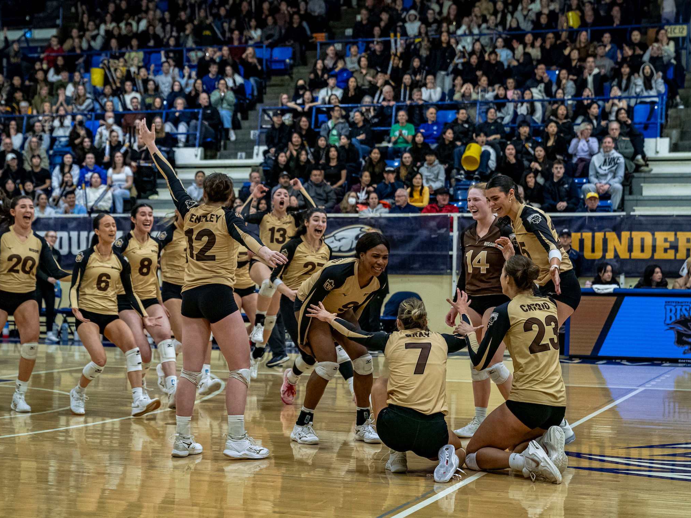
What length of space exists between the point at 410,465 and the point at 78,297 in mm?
4170

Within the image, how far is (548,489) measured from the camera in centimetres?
505

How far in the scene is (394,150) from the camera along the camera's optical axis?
55.1 ft

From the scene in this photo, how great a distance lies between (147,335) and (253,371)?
4666mm

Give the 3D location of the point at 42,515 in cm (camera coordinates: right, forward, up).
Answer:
(-172, 444, -146)

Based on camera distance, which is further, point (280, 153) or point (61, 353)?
point (280, 153)

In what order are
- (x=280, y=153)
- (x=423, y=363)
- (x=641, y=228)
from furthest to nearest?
(x=280, y=153), (x=641, y=228), (x=423, y=363)

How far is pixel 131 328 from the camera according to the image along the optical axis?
8473 mm

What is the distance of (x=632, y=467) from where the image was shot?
5.65 meters

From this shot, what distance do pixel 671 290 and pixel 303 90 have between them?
10.1 meters

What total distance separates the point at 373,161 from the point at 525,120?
319 centimetres

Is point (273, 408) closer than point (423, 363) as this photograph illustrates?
No

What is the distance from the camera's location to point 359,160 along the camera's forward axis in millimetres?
16405

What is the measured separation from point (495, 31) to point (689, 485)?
15500 mm

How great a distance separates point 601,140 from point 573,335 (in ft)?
16.0

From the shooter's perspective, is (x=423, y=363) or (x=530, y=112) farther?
(x=530, y=112)

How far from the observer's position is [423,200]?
594 inches

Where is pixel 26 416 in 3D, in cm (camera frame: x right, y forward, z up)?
(-320, 786, -158)

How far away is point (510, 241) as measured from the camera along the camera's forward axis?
6556 millimetres

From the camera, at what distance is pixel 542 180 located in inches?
580

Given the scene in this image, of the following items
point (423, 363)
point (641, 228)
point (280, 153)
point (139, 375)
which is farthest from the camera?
point (280, 153)

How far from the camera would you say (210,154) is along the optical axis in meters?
19.4

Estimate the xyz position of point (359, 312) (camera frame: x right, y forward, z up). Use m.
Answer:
(0.13, 6.80, -0.47)
